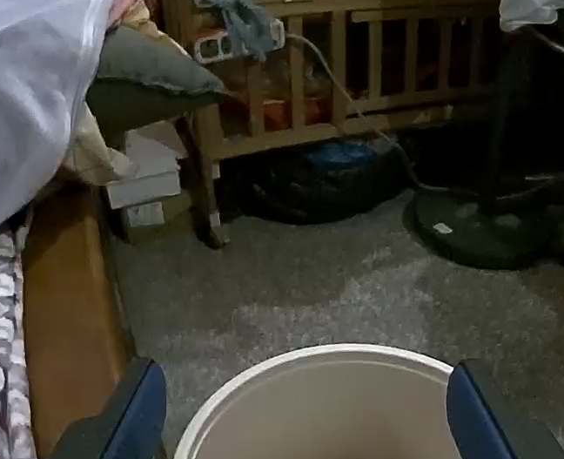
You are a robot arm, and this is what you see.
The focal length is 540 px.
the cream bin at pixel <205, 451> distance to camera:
36.7cm
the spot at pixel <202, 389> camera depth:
86.2cm
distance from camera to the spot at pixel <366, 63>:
108.5cm
